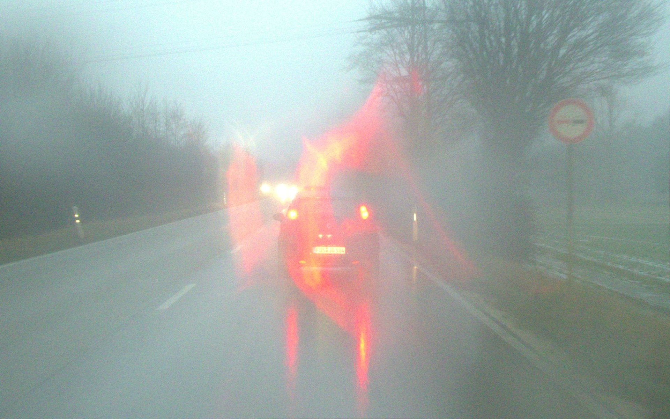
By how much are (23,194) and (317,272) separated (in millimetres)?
27492

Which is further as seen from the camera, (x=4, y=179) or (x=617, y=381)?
(x=4, y=179)

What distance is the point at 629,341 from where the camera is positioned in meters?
12.1

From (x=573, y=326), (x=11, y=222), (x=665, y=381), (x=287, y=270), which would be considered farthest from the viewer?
(x=11, y=222)

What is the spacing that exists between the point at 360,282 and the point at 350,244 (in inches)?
23.9

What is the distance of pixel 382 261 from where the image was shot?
18280 mm

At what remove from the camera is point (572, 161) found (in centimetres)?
1544

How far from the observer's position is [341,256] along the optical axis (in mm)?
18329

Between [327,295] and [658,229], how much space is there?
5.27m

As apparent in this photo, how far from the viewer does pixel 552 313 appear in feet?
44.4

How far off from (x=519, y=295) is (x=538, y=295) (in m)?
1.08

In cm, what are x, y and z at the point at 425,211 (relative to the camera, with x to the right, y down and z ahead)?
(255, 18, 3275)

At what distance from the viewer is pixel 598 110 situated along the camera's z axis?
1535cm

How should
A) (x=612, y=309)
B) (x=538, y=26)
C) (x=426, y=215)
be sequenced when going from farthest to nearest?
1. (x=426, y=215)
2. (x=538, y=26)
3. (x=612, y=309)

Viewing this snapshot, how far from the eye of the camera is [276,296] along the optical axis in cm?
1835

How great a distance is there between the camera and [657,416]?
8366 mm

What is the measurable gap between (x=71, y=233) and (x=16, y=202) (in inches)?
464

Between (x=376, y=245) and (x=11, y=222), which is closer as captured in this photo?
(x=376, y=245)

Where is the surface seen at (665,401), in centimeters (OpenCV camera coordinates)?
(239, 140, 858)

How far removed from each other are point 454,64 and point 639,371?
6.52 metres

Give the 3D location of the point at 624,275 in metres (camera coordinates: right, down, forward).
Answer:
(3.76, 0.90, 15.41)

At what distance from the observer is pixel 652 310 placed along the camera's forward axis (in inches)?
586

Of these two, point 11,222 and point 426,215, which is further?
point 11,222
